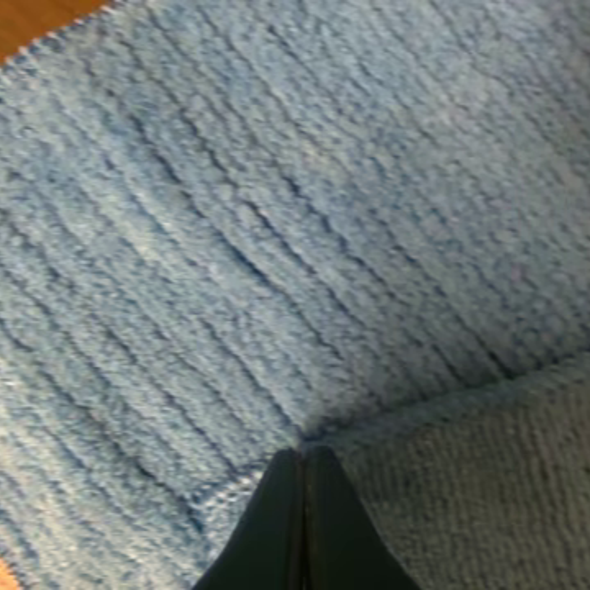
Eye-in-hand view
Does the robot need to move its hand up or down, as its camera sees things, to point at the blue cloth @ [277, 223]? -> up
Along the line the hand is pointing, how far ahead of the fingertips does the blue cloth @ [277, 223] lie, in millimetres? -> 22
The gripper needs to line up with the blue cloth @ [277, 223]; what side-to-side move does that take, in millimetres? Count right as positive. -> -3
